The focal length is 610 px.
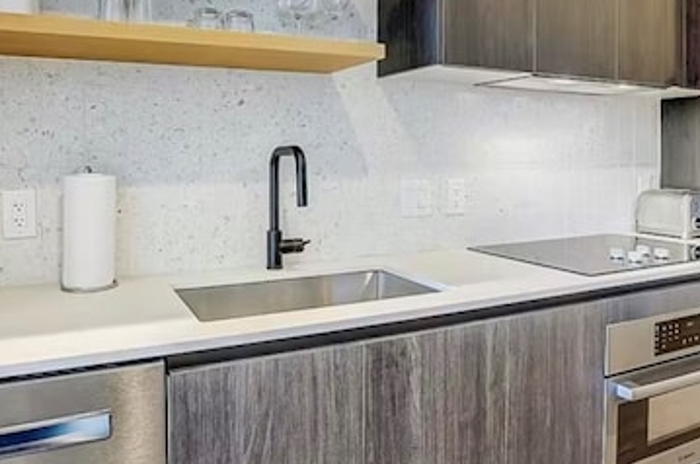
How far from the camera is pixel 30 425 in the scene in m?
1.05

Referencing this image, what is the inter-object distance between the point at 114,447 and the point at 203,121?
925mm

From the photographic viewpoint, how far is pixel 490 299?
4.92 feet

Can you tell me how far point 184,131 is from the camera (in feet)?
5.59

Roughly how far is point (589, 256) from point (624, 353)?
39cm

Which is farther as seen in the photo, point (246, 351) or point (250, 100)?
point (250, 100)

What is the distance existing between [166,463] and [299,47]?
0.97m

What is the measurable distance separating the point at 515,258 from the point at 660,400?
56 centimetres

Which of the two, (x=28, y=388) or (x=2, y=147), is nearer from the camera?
(x=28, y=388)

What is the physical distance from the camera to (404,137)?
2.05 m

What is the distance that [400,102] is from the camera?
6.66ft

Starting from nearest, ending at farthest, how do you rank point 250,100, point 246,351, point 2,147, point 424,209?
point 246,351 < point 2,147 < point 250,100 < point 424,209

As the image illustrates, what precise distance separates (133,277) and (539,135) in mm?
1558

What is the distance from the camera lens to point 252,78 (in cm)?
178

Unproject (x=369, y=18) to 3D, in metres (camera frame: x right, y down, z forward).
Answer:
(0.06, -0.71, 1.94)

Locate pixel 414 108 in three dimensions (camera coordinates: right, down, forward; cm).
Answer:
(22, -43, 206)

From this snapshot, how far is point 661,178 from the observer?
273 centimetres

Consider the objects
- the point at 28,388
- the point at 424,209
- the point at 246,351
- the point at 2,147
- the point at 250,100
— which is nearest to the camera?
the point at 28,388

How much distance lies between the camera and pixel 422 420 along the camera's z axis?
1438 millimetres

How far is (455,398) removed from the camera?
148 cm

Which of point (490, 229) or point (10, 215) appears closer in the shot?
point (10, 215)

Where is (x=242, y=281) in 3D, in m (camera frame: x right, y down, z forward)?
(-0.29, 0.13, 1.67)

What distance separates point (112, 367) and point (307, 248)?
884mm
